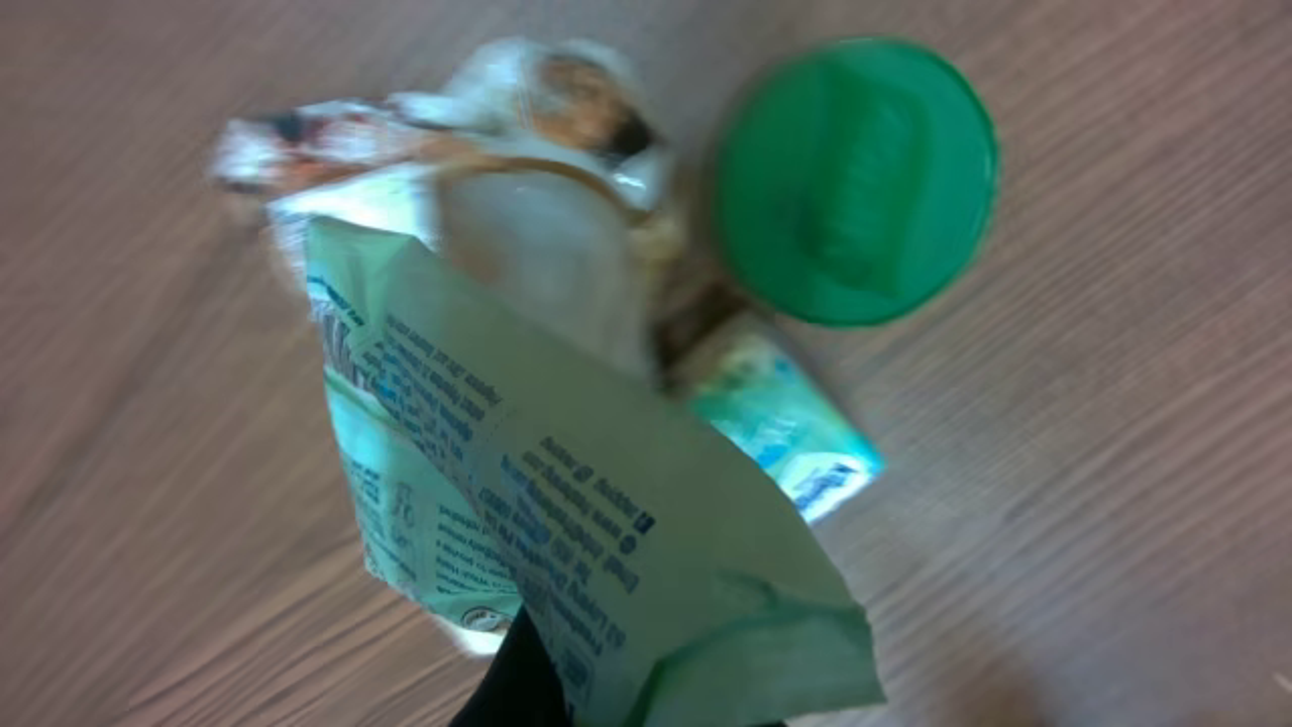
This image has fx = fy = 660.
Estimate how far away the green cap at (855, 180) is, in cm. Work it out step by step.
Actual size ~ 6.3 cm
Endpoints: (855, 41), (855, 324)
Size in the image = 324 - 41 = 283 px
Depth = focal length * actual size / size in the image = 660 * 6.3 / 283 = 14.7 cm
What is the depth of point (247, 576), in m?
0.270
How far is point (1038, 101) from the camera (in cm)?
22.5
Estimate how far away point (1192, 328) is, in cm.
25.1
